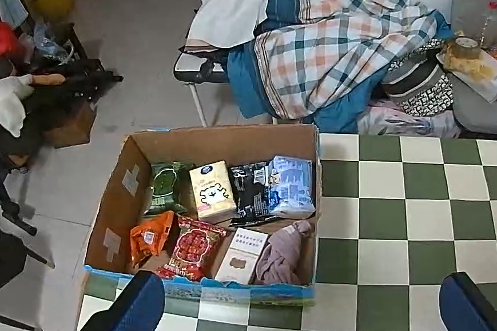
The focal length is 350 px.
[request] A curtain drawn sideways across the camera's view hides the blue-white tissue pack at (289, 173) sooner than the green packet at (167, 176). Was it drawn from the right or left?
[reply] right
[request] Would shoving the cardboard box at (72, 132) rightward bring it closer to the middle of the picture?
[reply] yes
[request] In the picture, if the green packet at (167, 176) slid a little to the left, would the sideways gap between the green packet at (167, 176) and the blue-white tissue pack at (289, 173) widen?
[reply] yes
